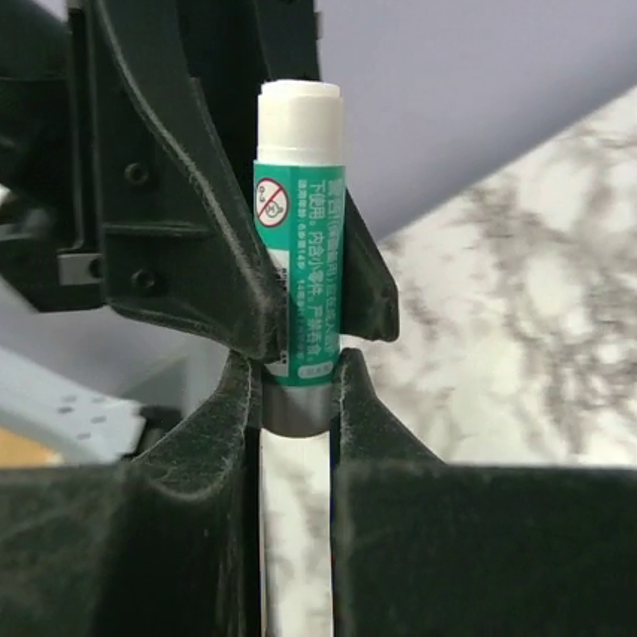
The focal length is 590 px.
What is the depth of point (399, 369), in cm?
60.5
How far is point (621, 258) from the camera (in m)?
0.54
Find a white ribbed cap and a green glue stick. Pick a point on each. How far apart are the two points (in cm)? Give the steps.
White ribbed cap: at (297, 111), depth: about 11.2 cm
Green glue stick: at (297, 167), depth: about 11.5 cm
Offset in the image plane: about 1.0 cm
Depth offset = 11.5 - 11.2 = 0.3 cm
Total distance = sqrt(offset in the image plane^2 + depth offset^2) = sqrt(1.0^2 + 0.3^2) = 1.0 cm
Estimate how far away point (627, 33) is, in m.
0.68
